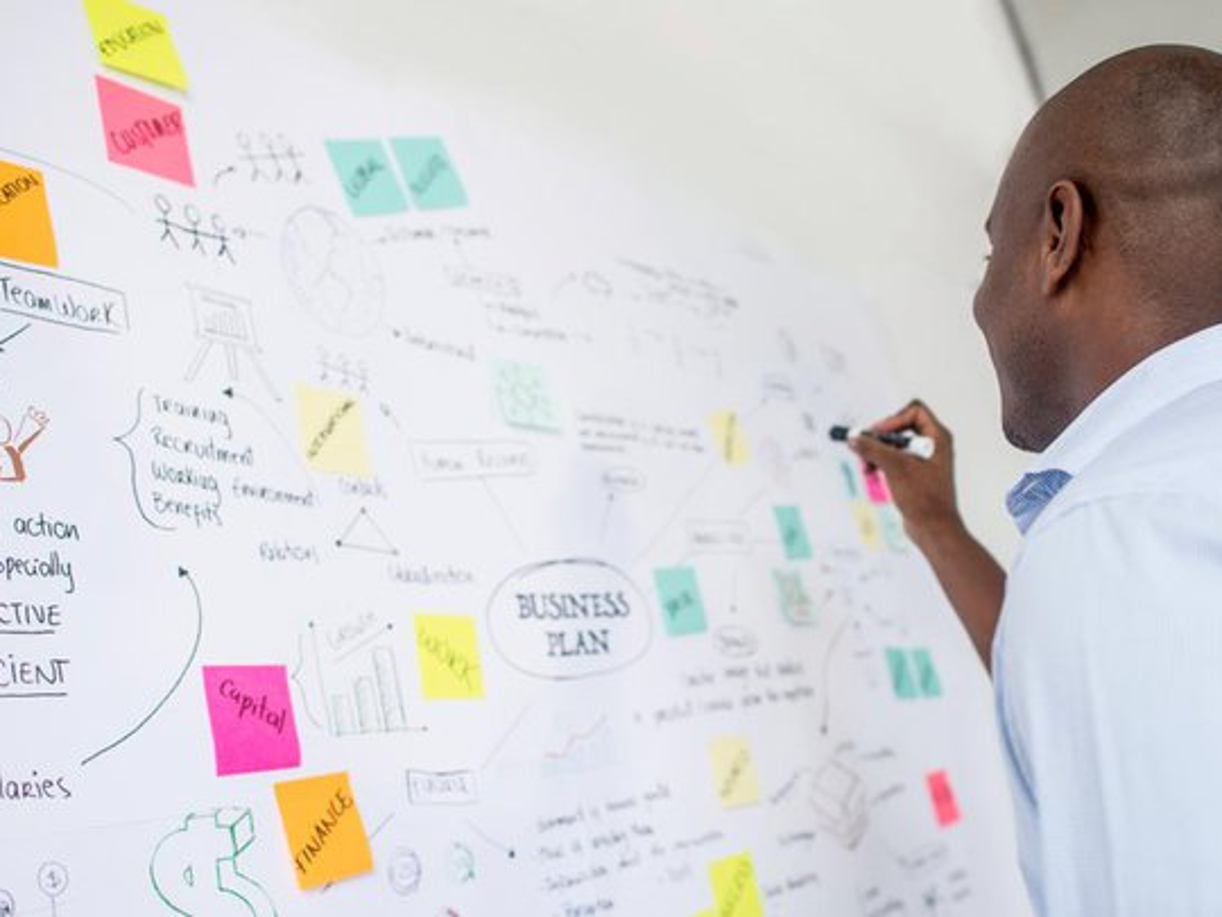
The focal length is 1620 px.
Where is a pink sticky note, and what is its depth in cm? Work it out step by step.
Position in the image: (143, 132)
Opposite edges: (98, 78), (191, 182)
Size in pixels = √((191 - 98)² + (182 - 78)²) = 140 px
Physical size ≈ 9.5 cm
Depth = focal length · physical size / size in pixels = 1620 · 9.5 / 140 = 109.9 cm
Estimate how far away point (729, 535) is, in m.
1.468
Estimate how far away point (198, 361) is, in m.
1.078
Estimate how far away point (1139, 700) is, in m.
0.864
